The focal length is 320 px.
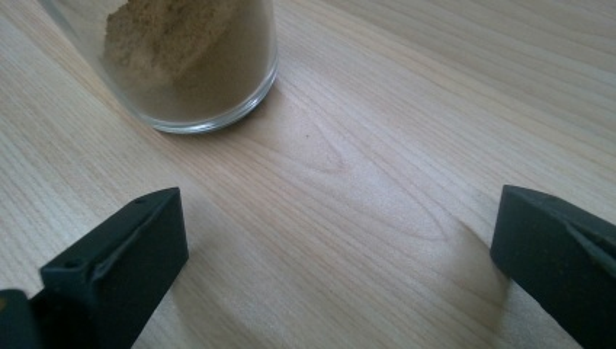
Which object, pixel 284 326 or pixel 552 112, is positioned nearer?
pixel 284 326

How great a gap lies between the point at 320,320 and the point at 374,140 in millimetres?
73

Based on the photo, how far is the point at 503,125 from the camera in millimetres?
136

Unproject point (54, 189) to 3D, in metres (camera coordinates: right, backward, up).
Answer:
(-0.102, -0.126, -0.006)

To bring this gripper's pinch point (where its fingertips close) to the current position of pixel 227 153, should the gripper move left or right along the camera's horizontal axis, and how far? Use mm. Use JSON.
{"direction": "left", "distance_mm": 42}

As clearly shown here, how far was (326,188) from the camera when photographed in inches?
4.89

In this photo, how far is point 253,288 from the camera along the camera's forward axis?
4.25 inches

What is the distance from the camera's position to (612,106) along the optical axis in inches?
5.48

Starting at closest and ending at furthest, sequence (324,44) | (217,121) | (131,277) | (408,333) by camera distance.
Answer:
(131,277), (408,333), (217,121), (324,44)

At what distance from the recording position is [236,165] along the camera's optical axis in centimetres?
13.0

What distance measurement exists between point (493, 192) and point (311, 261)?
0.075m

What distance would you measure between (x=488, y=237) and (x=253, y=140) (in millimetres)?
99

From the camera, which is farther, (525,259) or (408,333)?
(408,333)

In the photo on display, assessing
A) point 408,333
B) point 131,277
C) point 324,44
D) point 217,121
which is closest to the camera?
point 131,277

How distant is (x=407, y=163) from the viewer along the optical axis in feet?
0.421

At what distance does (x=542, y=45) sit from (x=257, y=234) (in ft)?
0.546

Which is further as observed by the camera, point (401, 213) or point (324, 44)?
point (324, 44)

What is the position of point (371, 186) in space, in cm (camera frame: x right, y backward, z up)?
(2.5, -12.4, -0.5)

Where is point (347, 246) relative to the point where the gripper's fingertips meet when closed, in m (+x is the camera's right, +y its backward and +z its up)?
(0.006, -0.002, -0.019)

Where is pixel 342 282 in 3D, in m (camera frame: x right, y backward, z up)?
(0.012, -0.108, -0.037)

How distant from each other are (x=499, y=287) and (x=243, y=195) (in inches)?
3.81

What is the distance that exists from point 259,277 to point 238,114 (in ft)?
0.210

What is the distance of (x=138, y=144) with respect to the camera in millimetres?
135

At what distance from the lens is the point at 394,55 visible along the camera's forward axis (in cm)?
15.5

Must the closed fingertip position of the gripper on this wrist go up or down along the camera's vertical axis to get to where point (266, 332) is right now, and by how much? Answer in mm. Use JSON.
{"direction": "down", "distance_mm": 45}

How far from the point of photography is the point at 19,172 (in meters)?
0.130

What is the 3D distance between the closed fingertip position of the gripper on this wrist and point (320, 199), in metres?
0.011
